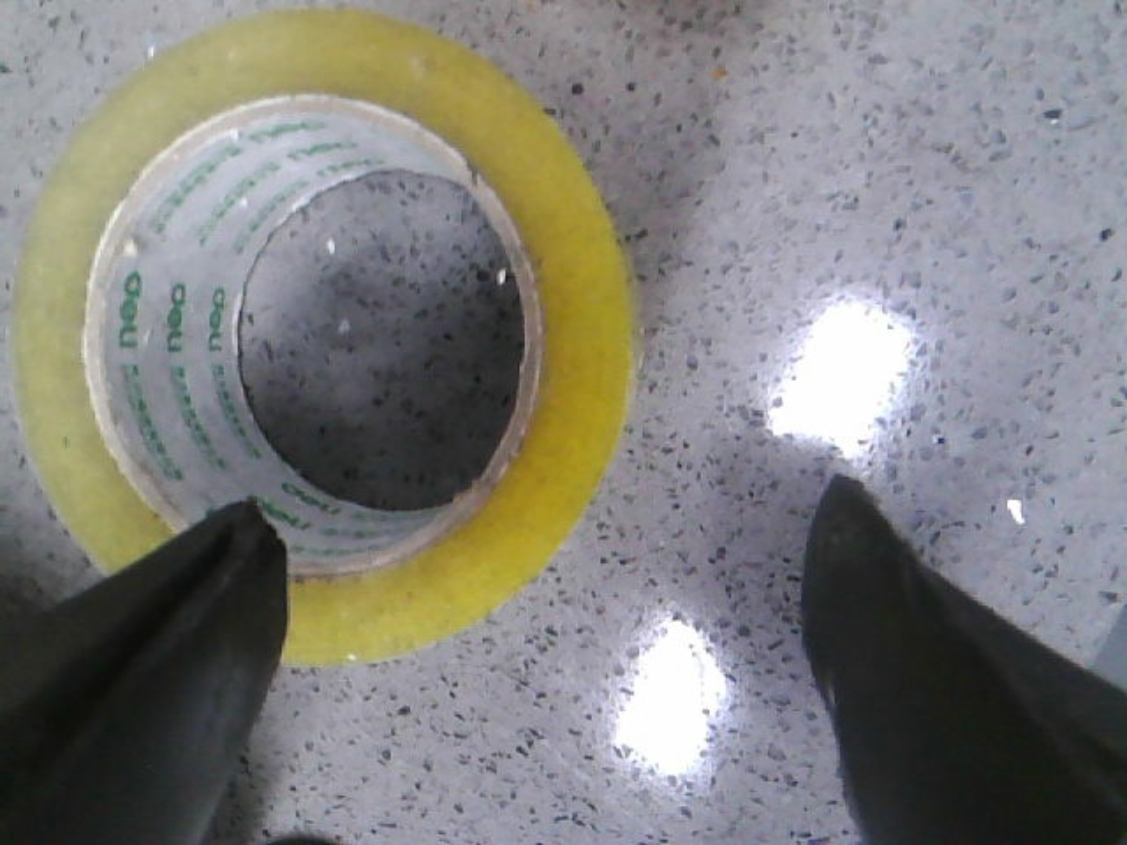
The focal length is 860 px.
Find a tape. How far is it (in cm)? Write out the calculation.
Location: (279, 106)
Opposite edges: (47, 188), (603, 469)
Span in pixels = √((603 − 47)² + (469 − 188)²) = 623 px
True span ≈ 11.0 cm
Depth = focal length × true span ÷ span in pixels = 860 × 11.0 ÷ 623 = 15.2 cm
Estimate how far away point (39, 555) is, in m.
0.21
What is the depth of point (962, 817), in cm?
7.6
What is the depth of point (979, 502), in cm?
17.9
